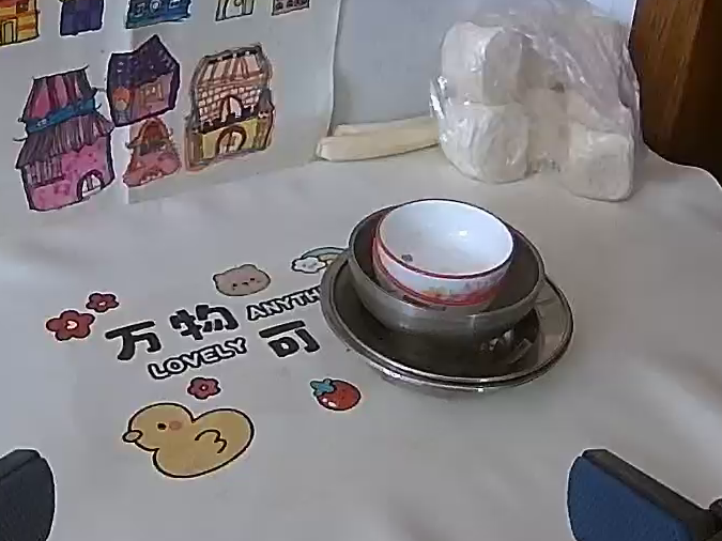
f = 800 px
Horizontal direction for moving the cream cloth at pixel (410,524) to the metal bowl at pixel (522,291)? (left/right) Right
If the robot picked up the metal bowl at pixel (522,291), which way would it have to carry it in the image to reach the cream cloth at pixel (410,524), down or up? Down
If the robot picked up the yellow duck at pixel (187,438), which horizontal direction would it need to carry it to reach the white ceramic bowl at pixel (444,251)? Right
Left or right: which way does the cream cloth at pixel (410,524) travel to reach the metal plate at pixel (549,348) in this shot? Right
